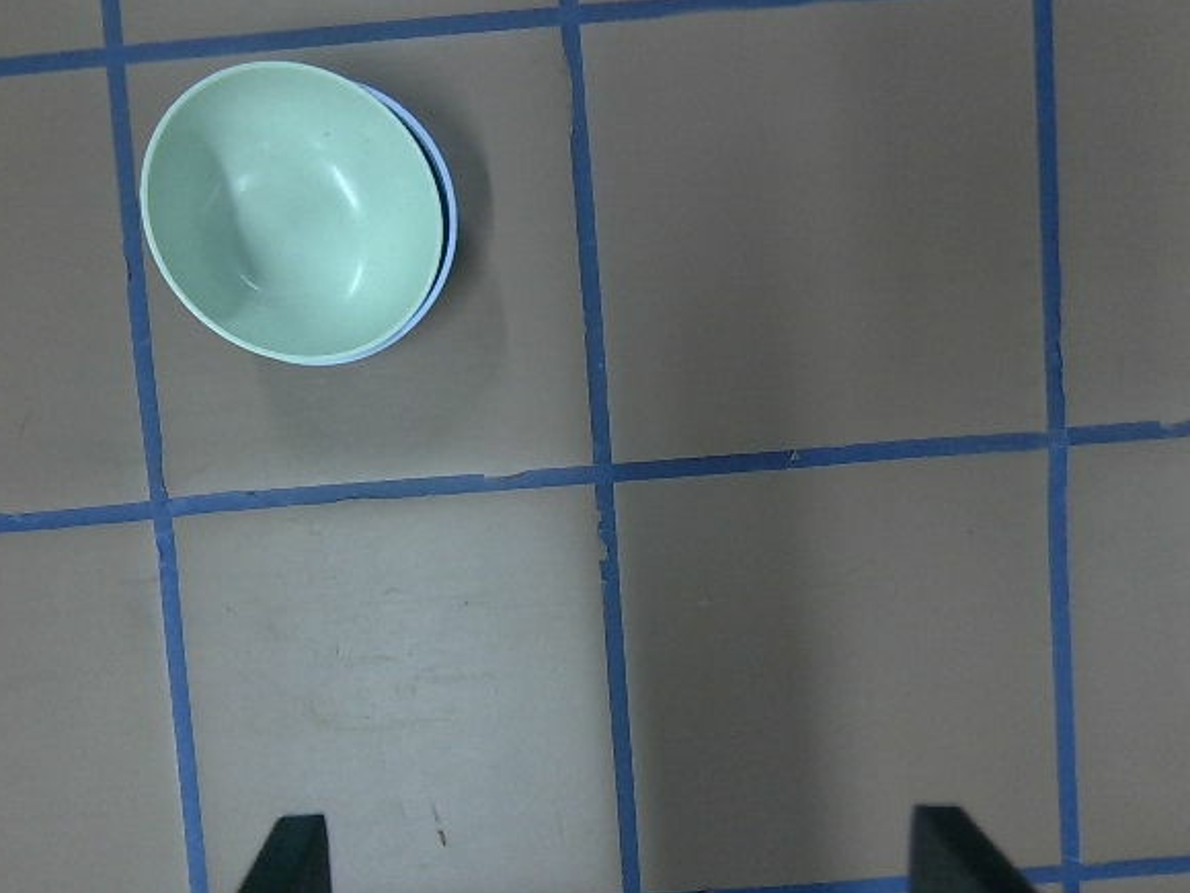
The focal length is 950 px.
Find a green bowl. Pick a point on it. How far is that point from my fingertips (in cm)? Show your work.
Where the fingertips would meet: pixel (612, 831), depth ≈ 16.0 cm
Green bowl: pixel (290, 193), depth ≈ 49.1 cm
Forward = object depth - fingertip depth = 49.1 - 16.0 = 33.1 cm
Right of the fingertips ≈ -14.1 cm
Down from the fingertips ≈ -21.0 cm
Total distance = √(forward² + right² + down²) = √(33.1² + (-14.1)² + (-21.0)²) = 41.7 cm
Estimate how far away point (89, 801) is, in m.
0.53
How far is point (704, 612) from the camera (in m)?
0.52
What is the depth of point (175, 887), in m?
0.53
